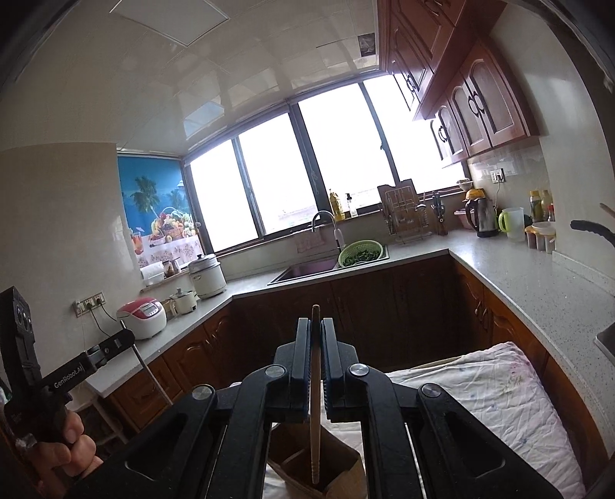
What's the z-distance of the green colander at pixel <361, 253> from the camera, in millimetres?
Its depth is about 1579 mm.
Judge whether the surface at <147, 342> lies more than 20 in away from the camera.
Yes.
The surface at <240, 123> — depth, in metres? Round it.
Somewhere near 1.97 m.
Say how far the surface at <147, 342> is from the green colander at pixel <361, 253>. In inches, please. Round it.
That's roughly 57 in.
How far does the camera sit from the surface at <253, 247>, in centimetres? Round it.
210 cm from the camera.
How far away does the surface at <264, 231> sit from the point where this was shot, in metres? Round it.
About 2.24 m.
